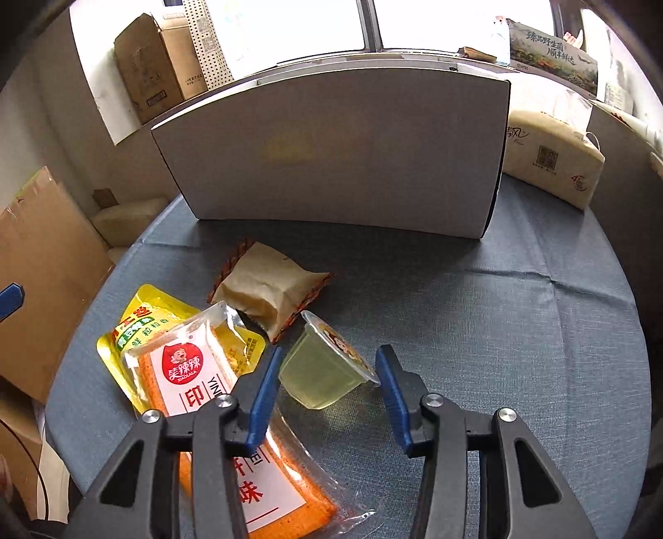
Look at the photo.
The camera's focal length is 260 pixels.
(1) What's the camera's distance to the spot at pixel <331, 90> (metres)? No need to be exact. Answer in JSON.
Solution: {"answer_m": 0.12}
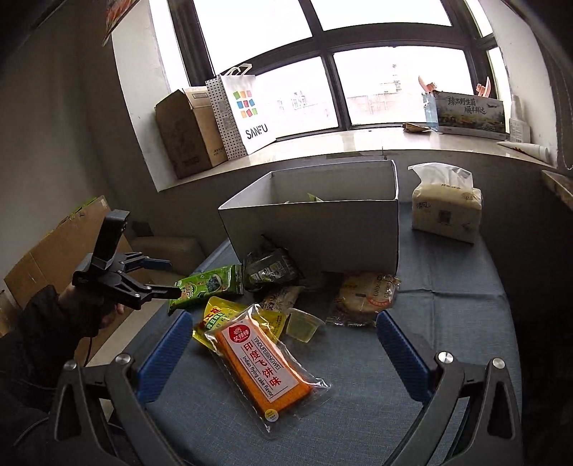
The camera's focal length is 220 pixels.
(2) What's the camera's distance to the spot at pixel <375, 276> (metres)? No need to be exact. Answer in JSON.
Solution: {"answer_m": 0.28}
